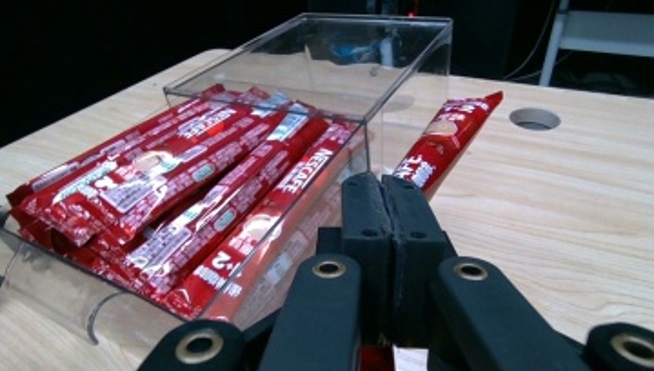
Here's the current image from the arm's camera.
far object the point at x=565, y=68 vs the point at x=458, y=310	the point at x=565, y=68
the point at x=638, y=246 camera distance	0.259 m
box pixel	x=396, y=59
